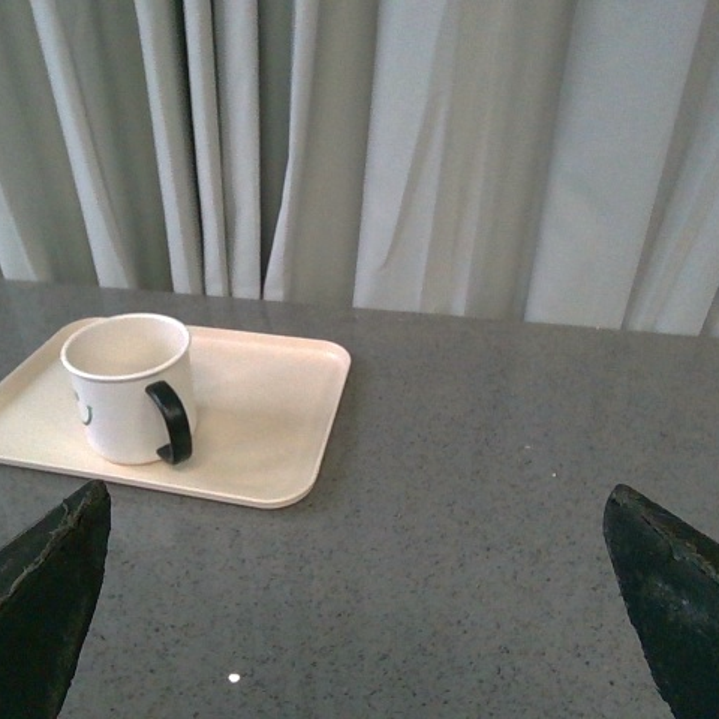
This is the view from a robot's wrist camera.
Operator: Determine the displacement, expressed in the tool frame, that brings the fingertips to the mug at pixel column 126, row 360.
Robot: left by 16.2 cm, down by 17.6 cm, forward by 35.8 cm
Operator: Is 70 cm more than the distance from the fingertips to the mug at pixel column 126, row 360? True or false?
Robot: true
